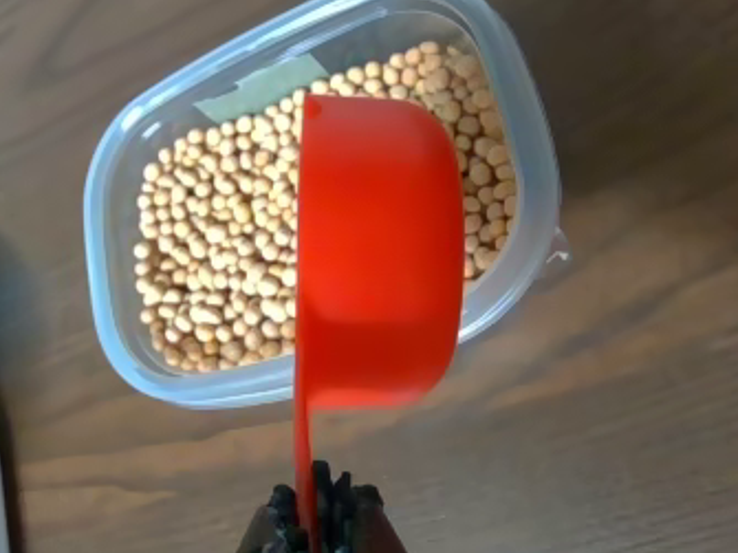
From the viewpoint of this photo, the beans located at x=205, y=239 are 25.5 cm away.
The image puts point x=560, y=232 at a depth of 26.1 cm.
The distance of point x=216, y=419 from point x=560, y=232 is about 15.9 cm.
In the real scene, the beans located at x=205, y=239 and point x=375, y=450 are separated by 10.2 cm, point to point.
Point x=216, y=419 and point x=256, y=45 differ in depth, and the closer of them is point x=256, y=45.
